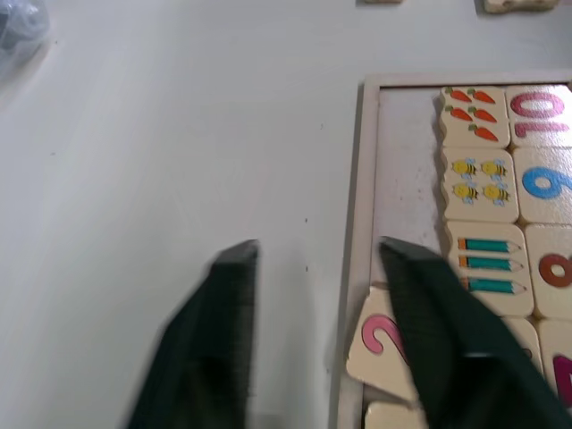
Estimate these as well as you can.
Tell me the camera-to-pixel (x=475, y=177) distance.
5.8 inches
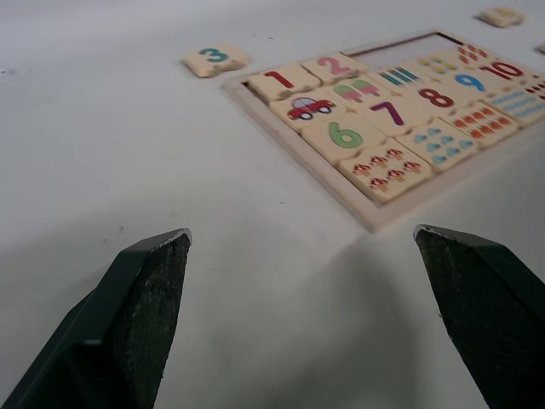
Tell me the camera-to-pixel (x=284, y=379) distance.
3.7 inches
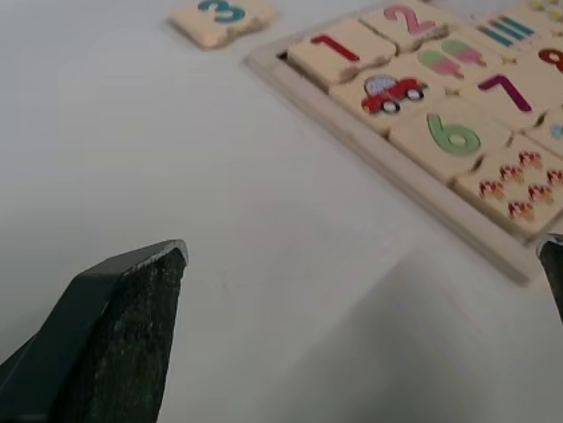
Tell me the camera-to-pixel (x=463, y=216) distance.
5.9 inches
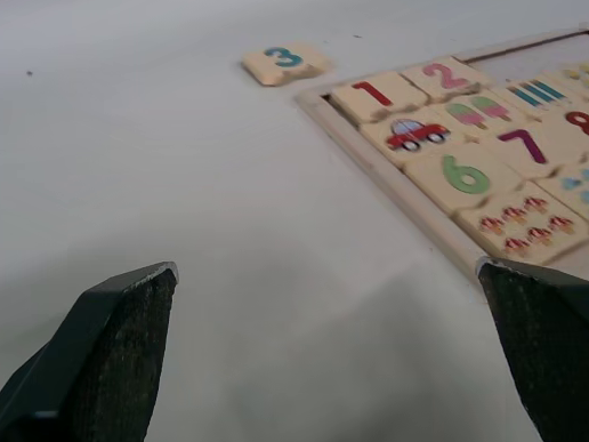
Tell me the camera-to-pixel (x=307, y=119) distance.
7.5 inches
